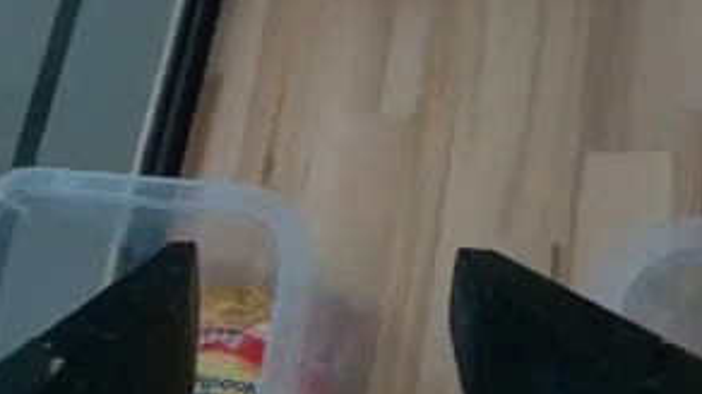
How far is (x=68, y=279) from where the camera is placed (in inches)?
16.04

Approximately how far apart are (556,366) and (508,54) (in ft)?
1.283

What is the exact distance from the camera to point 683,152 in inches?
15.86

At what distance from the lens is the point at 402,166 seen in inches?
17.89

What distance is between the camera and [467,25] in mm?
466

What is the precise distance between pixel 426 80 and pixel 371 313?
140 millimetres

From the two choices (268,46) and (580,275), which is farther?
(268,46)

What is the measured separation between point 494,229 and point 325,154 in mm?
112

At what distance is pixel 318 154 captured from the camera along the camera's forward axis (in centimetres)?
47.6

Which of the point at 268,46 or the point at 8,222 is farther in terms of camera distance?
the point at 268,46

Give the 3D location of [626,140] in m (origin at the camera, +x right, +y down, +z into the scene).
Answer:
(0.140, -0.030, 0.415)

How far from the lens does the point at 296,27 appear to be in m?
0.511

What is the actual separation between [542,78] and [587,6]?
4.8 cm

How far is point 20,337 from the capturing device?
1.243ft

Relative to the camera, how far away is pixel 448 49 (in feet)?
1.529

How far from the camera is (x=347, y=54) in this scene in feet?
1.609

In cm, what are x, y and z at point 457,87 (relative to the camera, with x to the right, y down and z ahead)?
(6.0, -6.4, 45.6)

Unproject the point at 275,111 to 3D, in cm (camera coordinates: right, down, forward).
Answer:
(-5.0, -5.5, 49.8)

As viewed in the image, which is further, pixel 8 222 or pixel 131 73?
pixel 131 73

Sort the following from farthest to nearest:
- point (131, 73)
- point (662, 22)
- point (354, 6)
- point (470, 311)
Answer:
point (131, 73) → point (354, 6) → point (662, 22) → point (470, 311)

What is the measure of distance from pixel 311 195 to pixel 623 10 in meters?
0.203

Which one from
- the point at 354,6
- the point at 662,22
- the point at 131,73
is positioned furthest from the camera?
the point at 131,73
